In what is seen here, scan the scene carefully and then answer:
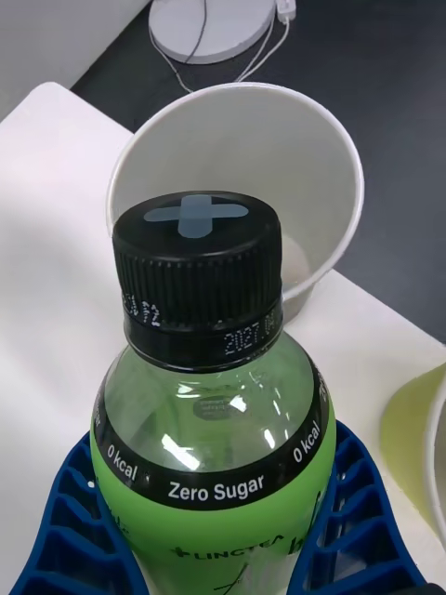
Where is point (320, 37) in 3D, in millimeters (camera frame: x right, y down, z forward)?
(421, -1098, 1507)

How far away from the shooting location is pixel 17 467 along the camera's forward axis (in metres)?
0.493

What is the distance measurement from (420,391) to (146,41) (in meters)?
1.922

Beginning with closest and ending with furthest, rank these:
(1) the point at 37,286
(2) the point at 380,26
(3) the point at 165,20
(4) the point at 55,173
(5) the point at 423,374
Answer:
(5) the point at 423,374
(1) the point at 37,286
(4) the point at 55,173
(2) the point at 380,26
(3) the point at 165,20

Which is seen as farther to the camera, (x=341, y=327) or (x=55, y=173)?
(x=55, y=173)

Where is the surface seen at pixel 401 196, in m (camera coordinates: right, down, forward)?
(0.630, -0.359, 1.252)

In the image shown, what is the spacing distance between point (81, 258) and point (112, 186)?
28.3 cm

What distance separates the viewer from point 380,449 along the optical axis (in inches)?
16.63

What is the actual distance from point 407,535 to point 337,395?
0.163 m

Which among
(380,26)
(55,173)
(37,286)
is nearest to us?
(37,286)

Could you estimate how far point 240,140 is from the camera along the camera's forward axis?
375mm

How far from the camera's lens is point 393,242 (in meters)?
1.214

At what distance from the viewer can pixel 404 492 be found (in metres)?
0.403

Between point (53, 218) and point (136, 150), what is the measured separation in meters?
0.333

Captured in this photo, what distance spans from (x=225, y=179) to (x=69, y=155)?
1.128ft

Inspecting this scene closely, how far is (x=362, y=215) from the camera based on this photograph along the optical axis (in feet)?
4.133

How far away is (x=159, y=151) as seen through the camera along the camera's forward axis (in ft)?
1.138

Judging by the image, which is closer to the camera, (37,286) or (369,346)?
(369,346)

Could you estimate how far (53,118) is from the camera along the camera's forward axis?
0.650m

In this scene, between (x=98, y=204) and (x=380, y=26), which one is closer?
(x=98, y=204)

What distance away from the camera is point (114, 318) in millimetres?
529

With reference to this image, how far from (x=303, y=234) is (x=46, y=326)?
0.394m

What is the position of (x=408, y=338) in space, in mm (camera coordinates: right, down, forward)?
(235, 47, 451)
